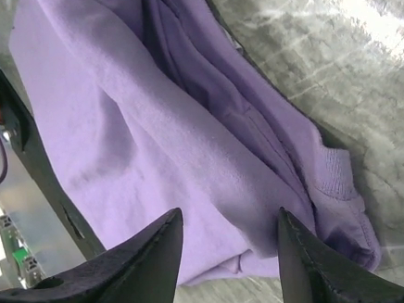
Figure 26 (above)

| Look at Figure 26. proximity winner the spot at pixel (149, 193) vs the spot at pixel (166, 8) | the spot at pixel (166, 8) |
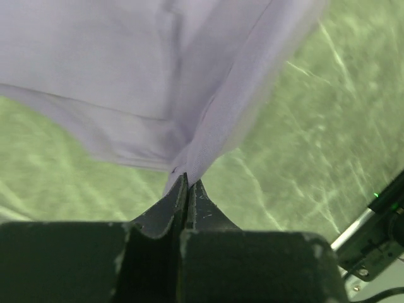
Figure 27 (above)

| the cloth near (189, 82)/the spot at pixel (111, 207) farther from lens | the spot at pixel (111, 207) |
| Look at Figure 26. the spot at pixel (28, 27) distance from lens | 11.2 in |
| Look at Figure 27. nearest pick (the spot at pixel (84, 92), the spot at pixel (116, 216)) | the spot at pixel (84, 92) |
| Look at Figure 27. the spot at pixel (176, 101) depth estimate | 9.5 in |
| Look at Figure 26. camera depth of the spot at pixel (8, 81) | 18.9 in |
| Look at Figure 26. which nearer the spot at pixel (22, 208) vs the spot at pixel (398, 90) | the spot at pixel (398, 90) |
